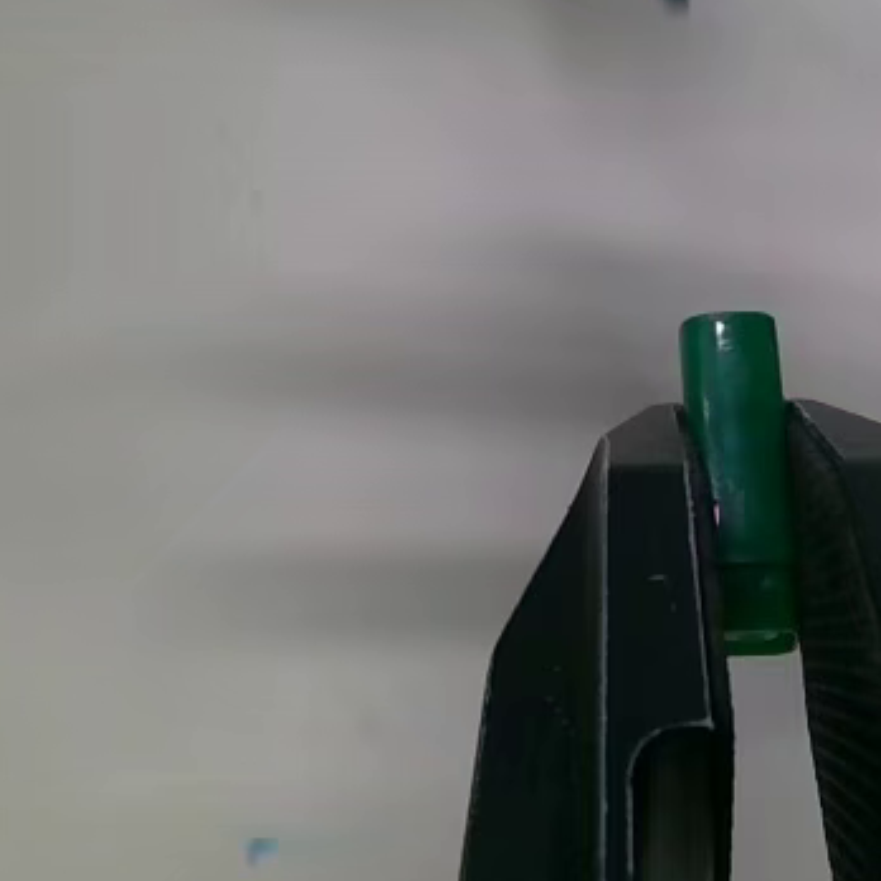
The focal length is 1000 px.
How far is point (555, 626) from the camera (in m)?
0.069
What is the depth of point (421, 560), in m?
0.167
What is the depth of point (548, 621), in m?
0.070
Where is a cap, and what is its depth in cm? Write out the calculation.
Pixel: (732, 416)
Edge pixels: (728, 312), (757, 655)
Size in pixels = √((757 − 728)² + (655 − 312)²) = 344 px
Actual size ≈ 3.4 cm
Distance from the camera = focal length × actual size / size in pixels = 1000 × 3.4 / 344 = 9.9 cm
